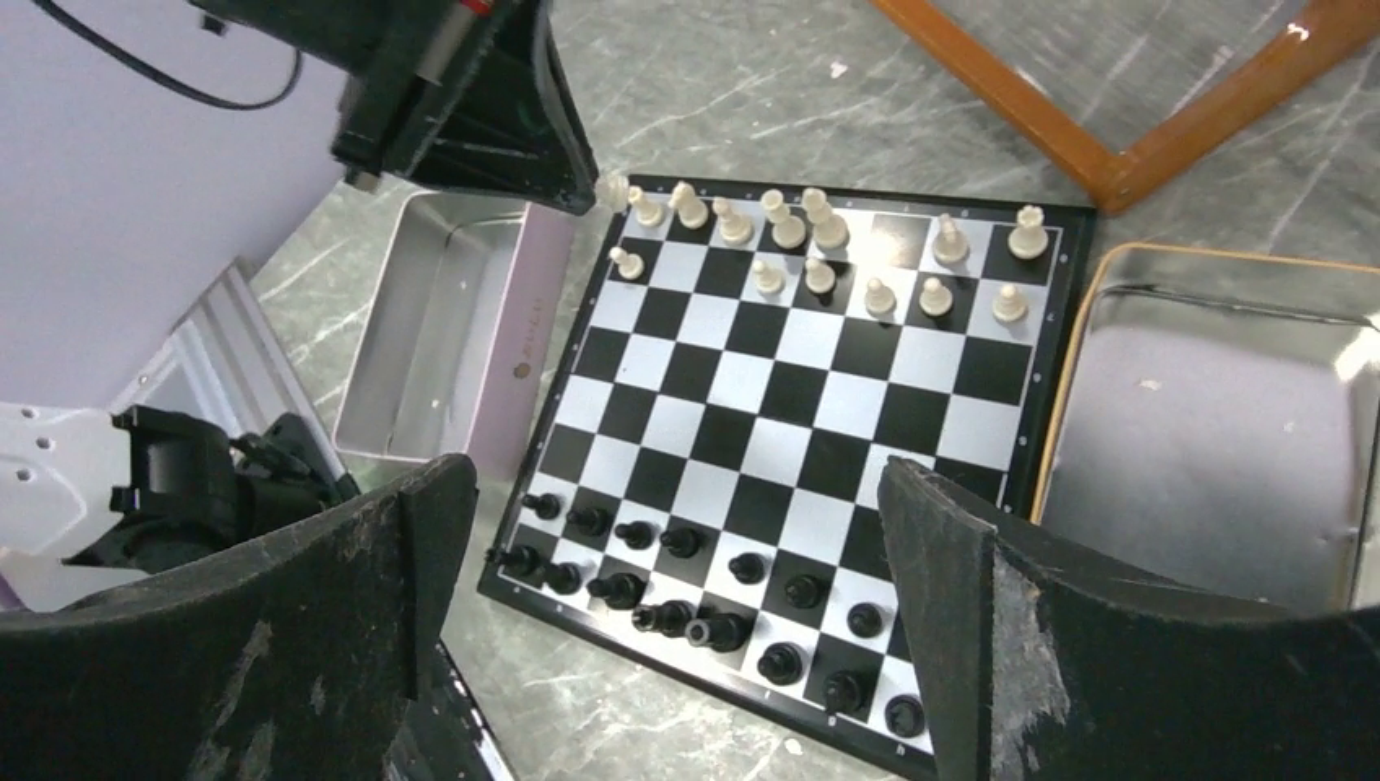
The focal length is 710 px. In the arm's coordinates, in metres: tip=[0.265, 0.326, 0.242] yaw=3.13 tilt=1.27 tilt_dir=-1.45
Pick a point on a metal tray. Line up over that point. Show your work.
Metal tray: pixel (1209, 464)
Where the gripper would land: (860, 580)
Error right in the image ≈ 0.155 m
Error up in the image ≈ 0.045 m
Image right, in the arm's axes = (cos(yaw), sin(yaw)) = (cos(3.13), sin(3.13)) = (-1.000, 0.012)
Image up, in the arm's axes = (-sin(yaw), cos(yaw)) = (-0.012, -1.000)
Move = error right * image right + error up * image up = 0.155 * (-1.000, 0.012) + 0.045 * (-0.012, -1.000) = (-0.156, -0.043) m
New position = tip + move = (0.265, 0.326) + (-0.156, -0.043) = (0.109, 0.283) m
Distance to move = sqrt((-0.156)^2 + (-0.043)^2) = 0.162 m
Lined up before moving (within 0.02 m)? 0.162 >= 0.02, so no
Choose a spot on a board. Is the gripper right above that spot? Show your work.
Board: pixel (739, 399)
Where the gripper would land: (860, 580)
Error right in the image ≈ -0.058 m
Error up in the image ≈ 0.099 m
Image right, in the arm's axes = (cos(yaw), sin(yaw)) = (cos(3.13), sin(3.13)) = (-1.000, 0.012)
Image up, in the arm's axes = (-sin(yaw), cos(yaw)) = (-0.012, -1.000)
Move = error right * image right + error up * image up = -0.058 * (-1.000, 0.012) + 0.099 * (-0.012, -1.000) = (0.057, -0.100) m
New position = tip + move = (0.265, 0.326) + (0.057, -0.100) = (0.322, 0.226) m
Distance to move = sqrt(0.057^2 + (-0.100)^2) = 0.115 m
Lined up (within 0.02 m)? 0.115 >= 0.02, so no
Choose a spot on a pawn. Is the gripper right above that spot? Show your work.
Pawn: pixel (630, 264)
Where the gripper would land: (860, 580)
Error right in the image ≈ -0.125 m
Error up in the image ≈ 0.194 m
Image right, in the arm's axes = (cos(yaw), sin(yaw)) = (cos(3.13), sin(3.13)) = (-1.000, 0.012)
Image up, in the arm's axes = (-sin(yaw), cos(yaw)) = (-0.012, -1.000)
Move = error right * image right + error up * image up = -0.125 * (-1.000, 0.012) + 0.194 * (-0.012, -1.000) = (0.123, -0.196) m
New position = tip + move = (0.265, 0.326) + (0.123, -0.196) = (0.388, 0.130) m
Distance to move = sqrt(0.123^2 + (-0.196)^2) = 0.231 m
Lined up (within 0.02 m)? 0.231 >= 0.02, so no
